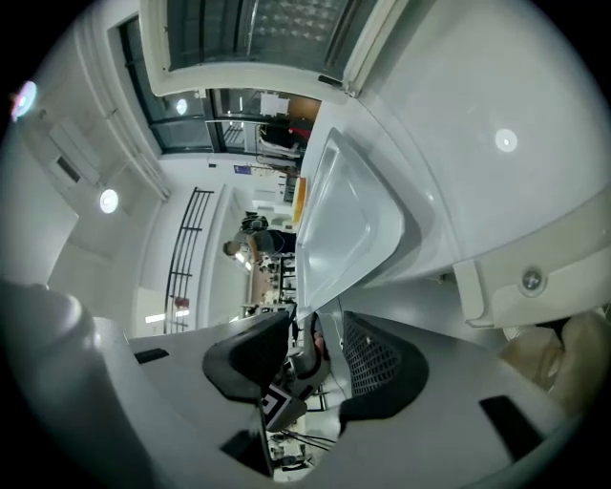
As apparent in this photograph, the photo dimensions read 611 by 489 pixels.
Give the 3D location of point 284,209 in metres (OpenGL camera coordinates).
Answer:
(-0.862, 1.044, -4.317)

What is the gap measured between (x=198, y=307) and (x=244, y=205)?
137.85 inches

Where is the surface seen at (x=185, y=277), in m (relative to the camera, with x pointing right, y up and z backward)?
(-3.223, -0.856, -2.907)

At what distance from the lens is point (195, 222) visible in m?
3.402

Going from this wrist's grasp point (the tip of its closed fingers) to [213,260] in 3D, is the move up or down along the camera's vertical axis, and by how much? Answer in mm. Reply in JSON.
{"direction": "down", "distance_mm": 352}

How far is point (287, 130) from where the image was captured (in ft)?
7.657

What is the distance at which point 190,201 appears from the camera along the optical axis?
3507 millimetres

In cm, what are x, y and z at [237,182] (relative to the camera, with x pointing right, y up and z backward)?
(-216.4, 173.5, -366.7)

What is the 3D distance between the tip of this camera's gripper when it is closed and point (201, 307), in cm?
390.7

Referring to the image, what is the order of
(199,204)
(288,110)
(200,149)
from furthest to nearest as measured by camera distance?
1. (199,204)
2. (200,149)
3. (288,110)

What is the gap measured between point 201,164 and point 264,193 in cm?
192.1

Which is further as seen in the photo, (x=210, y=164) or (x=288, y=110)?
(x=210, y=164)

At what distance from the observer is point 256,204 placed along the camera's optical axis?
417.8 cm

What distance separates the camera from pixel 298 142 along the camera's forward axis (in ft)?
8.276

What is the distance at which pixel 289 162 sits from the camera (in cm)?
331.9

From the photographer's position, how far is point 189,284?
2.884m

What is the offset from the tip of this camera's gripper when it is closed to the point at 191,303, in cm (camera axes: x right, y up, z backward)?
(-277.4, -131.0, -247.8)

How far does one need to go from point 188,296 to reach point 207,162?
11.129ft

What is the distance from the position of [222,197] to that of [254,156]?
4.863 feet

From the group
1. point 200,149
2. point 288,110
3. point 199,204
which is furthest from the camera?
point 199,204

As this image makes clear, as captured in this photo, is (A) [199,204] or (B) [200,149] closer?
(B) [200,149]

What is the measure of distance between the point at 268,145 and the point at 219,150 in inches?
62.49

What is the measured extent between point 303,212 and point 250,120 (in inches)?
129.89

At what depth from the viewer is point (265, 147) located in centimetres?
255.8

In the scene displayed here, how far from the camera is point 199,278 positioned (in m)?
2.811

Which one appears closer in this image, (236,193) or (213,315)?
(213,315)
